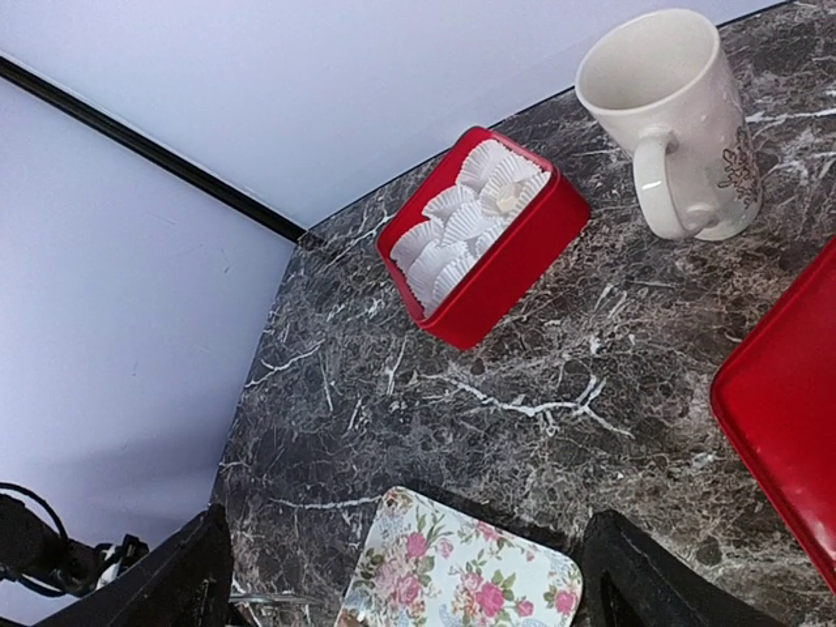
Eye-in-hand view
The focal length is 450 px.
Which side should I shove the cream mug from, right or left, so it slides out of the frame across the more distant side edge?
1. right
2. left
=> 1.
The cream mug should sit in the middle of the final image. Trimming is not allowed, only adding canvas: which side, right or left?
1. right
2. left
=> 1.
